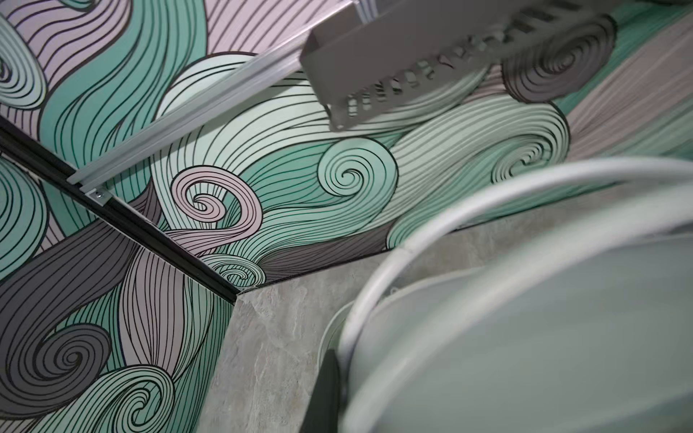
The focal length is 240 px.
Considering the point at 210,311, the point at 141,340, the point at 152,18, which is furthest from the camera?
the point at 210,311

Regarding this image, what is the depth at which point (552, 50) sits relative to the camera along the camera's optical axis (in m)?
0.309

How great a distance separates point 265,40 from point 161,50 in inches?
5.41

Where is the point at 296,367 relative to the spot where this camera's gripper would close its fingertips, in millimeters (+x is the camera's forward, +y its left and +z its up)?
(366, 85, -205)

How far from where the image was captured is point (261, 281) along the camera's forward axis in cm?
66.7

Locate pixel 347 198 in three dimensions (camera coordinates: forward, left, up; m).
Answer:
(0.476, -0.012, 0.043)

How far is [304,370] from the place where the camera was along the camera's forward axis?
44.9cm

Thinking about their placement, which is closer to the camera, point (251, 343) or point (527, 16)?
point (527, 16)

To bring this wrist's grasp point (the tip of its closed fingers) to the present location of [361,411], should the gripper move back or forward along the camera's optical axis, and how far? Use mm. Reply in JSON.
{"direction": "back", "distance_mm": 39}

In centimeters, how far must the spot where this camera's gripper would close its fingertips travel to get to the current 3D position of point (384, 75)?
18.3

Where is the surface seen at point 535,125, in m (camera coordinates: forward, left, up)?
(0.373, -0.298, 0.140)

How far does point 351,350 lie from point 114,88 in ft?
1.539

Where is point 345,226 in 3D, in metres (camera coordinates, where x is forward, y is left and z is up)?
(0.524, -0.008, -0.009)

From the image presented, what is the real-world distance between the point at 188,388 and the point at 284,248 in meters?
0.348

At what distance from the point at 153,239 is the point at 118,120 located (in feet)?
0.810

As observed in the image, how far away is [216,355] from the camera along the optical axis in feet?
2.002

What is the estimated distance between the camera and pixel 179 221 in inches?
20.48

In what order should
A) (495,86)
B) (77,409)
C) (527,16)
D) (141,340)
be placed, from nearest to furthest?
1. (527,16)
2. (495,86)
3. (77,409)
4. (141,340)

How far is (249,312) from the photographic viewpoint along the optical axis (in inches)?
23.77

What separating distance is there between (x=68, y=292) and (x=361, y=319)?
1.857 ft

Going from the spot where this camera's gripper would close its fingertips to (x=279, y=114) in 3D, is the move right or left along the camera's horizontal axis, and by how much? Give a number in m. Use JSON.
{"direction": "left", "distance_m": 0.093}

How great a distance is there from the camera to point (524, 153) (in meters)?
0.404

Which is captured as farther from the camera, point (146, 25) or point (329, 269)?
point (329, 269)

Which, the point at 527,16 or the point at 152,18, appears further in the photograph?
the point at 152,18

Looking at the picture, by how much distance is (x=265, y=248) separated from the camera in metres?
0.578

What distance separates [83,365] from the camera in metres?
0.395

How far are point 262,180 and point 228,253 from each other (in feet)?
0.774
